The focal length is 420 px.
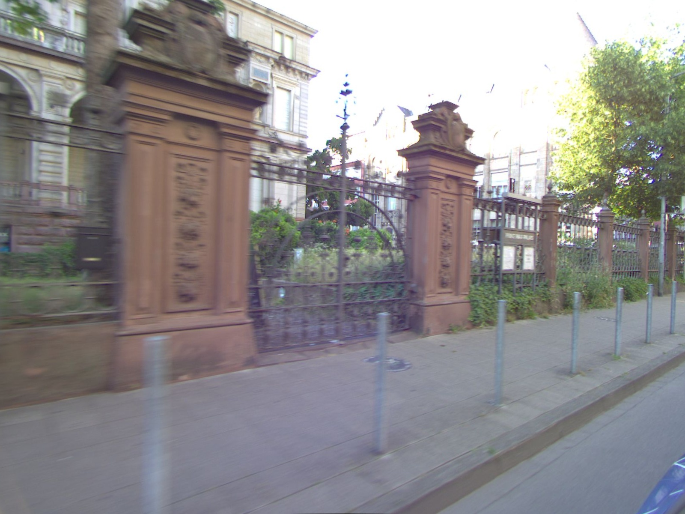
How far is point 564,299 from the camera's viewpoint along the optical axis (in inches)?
379

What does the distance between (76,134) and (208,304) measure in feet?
6.22

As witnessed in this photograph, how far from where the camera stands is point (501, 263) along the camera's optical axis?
781cm

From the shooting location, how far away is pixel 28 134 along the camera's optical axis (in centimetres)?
347

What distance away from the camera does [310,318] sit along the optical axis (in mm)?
7315

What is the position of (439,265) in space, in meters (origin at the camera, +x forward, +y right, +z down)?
(6.83, 1.58, 0.13)

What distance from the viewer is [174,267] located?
13.8 ft

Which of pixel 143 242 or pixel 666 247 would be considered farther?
pixel 666 247

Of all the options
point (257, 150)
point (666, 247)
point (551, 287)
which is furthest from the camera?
point (666, 247)

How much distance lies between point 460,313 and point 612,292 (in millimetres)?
6331

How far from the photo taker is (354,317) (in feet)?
24.1

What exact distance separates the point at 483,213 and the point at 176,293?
5827mm

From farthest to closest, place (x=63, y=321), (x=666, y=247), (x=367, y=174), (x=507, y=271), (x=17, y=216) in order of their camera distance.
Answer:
(x=666, y=247), (x=507, y=271), (x=367, y=174), (x=63, y=321), (x=17, y=216)

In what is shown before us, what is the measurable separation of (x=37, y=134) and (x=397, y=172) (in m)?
4.35

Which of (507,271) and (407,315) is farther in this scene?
(507,271)

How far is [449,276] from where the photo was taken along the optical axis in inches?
272

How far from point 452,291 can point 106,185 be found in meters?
5.20

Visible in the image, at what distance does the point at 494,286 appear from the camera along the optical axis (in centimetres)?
777

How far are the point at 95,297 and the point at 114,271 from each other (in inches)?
33.1

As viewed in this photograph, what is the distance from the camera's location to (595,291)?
10460 millimetres

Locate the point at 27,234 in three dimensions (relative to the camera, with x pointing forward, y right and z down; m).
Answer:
(3.48, -2.57, -0.18)

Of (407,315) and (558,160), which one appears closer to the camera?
(407,315)

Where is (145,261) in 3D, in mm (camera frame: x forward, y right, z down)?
(3917, -1806, 43)
